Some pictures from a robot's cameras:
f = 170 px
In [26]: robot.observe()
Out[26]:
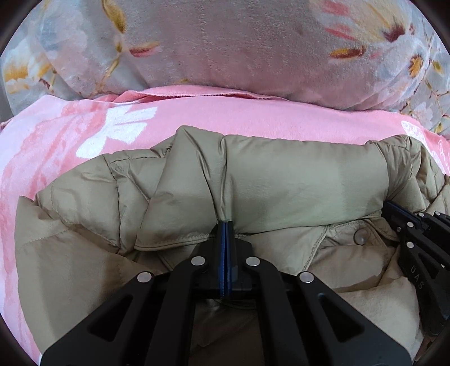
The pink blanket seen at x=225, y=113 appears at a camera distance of 19.1 cm.
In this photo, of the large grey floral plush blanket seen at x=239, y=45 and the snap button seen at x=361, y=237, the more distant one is the large grey floral plush blanket.
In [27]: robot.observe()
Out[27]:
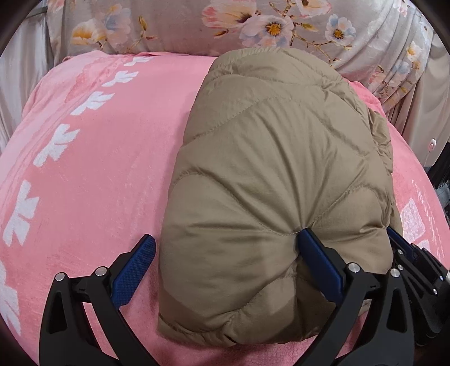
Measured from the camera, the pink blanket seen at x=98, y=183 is 16.6 cm away.
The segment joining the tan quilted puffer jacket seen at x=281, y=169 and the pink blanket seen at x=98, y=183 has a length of 19.6 cm.
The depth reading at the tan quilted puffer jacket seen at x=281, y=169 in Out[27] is 10.0 cm.
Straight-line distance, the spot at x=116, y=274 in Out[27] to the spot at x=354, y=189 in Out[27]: 15.3 cm.
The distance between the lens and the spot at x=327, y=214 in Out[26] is 9.6 cm.
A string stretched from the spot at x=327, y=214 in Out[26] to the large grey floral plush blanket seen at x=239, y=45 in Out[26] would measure 19.6 cm.
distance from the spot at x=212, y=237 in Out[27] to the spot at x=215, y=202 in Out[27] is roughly 1.9 cm
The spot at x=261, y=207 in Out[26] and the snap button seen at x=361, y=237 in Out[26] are 8.6 cm apart.
